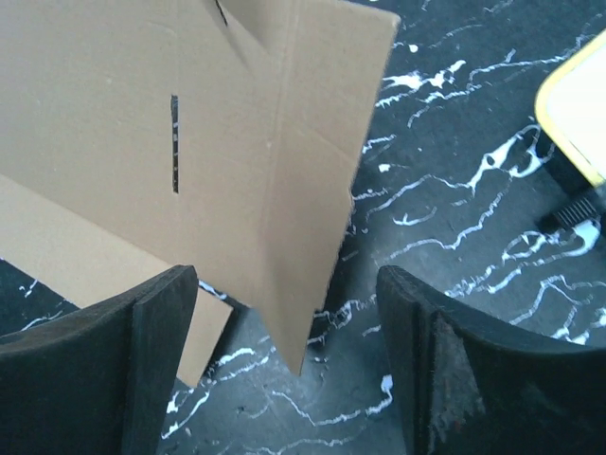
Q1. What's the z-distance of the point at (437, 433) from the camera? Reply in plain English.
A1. Close to 3.5 inches.

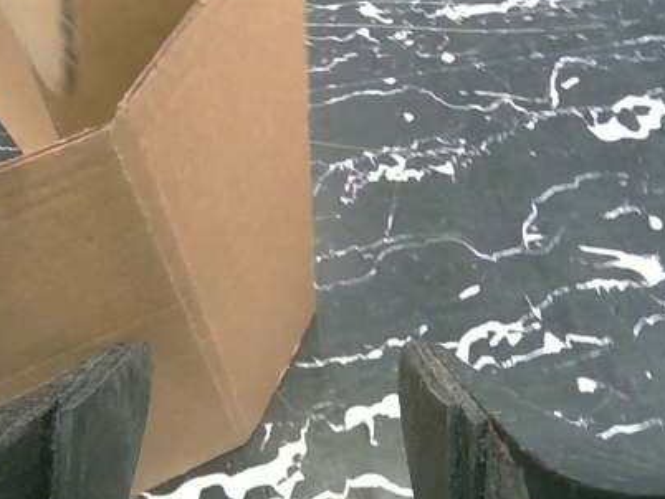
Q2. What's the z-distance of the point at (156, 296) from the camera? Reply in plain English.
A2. Close to 5.9 inches.

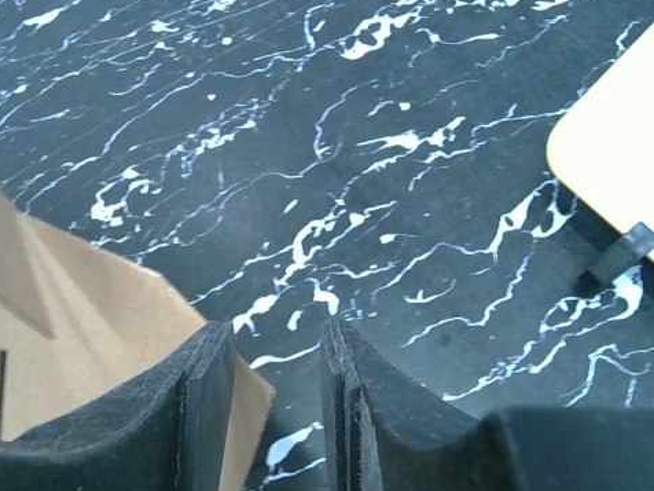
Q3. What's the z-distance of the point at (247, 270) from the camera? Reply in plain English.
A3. Close to 11.9 inches.

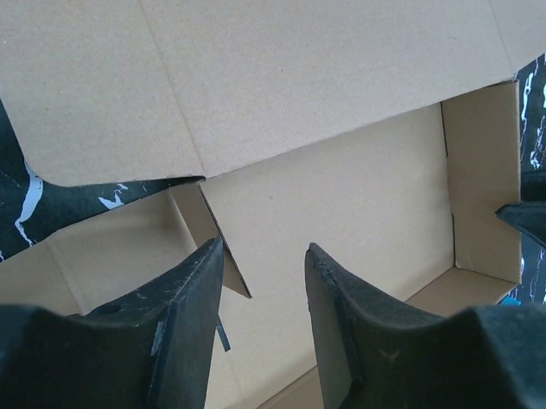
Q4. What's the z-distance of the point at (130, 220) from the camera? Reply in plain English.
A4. Close to 7.2 inches.

